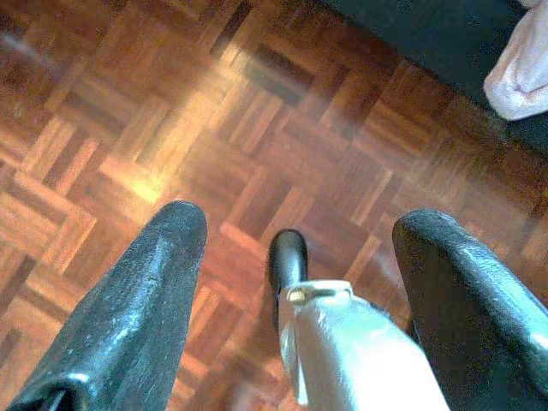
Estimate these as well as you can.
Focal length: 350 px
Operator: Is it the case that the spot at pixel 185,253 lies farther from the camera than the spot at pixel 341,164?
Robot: no
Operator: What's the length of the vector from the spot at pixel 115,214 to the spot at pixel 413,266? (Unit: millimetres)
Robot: 662
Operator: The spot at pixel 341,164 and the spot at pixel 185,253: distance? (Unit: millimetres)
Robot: 628
